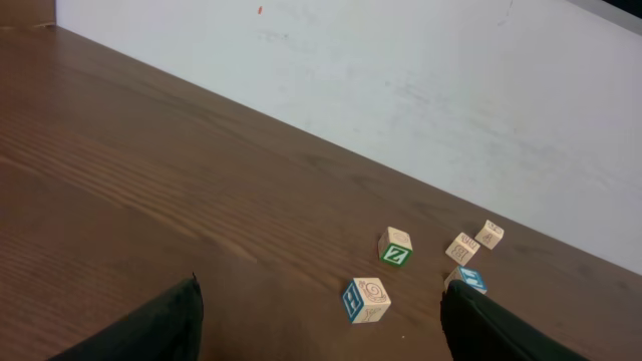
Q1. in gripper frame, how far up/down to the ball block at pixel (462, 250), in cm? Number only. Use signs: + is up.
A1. -20.3

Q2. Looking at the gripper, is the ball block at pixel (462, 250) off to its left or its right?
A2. right

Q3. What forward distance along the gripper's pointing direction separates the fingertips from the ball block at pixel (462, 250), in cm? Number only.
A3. 28.0

